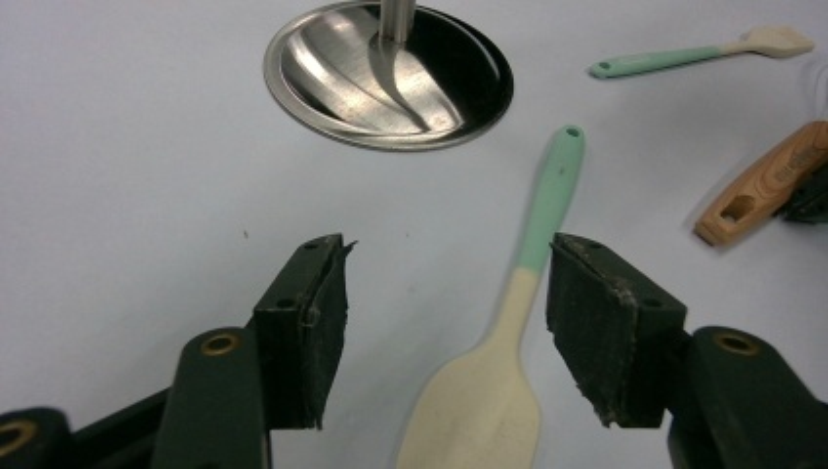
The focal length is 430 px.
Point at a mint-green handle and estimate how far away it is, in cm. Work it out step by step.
Position in the image: (561, 167)
Opposite edges: (536, 192), (569, 203)
Size in pixels = √((569 - 536)² + (203 - 192)²) = 35 px
Actual size ≈ 1.6 cm
Distance = focal length · actual size / size in pixels = 430 · 1.6 / 35 = 19.7 cm
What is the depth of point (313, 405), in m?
0.071
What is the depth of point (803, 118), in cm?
27.5
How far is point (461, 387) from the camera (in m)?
0.143
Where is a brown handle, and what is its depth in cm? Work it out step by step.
Position in the image: (754, 196)
Opposite edges: (752, 166), (784, 200)
Size in pixels = √((784 - 752)² + (200 - 166)²) = 47 px
Actual size ≈ 2.2 cm
Distance = focal length · actual size / size in pixels = 430 · 2.2 / 47 = 20.1 cm
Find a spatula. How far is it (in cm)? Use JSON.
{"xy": [475, 417], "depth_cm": 13.7}
